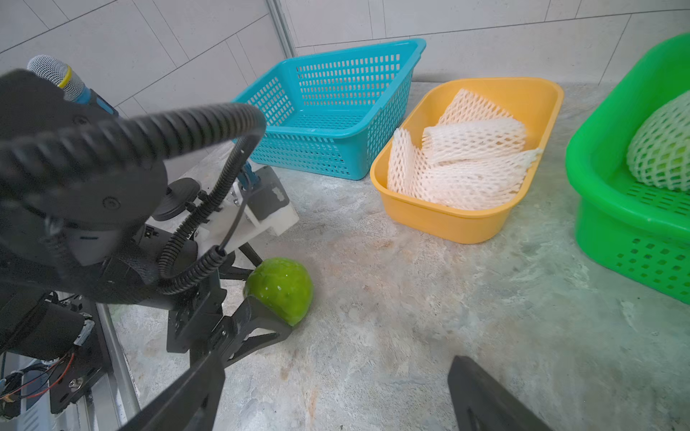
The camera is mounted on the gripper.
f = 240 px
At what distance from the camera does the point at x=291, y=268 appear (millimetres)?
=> Roughly 266 mm from the viewpoint.
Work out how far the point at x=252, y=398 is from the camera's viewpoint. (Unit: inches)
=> It's 10.0 in away.
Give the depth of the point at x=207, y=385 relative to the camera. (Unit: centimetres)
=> Maybe 8.3 cm.
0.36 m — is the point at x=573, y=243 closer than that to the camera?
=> Yes.
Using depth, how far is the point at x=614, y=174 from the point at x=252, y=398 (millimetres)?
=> About 451 mm apart.
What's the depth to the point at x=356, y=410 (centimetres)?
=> The point at x=356, y=410 sits about 22.1 cm away.
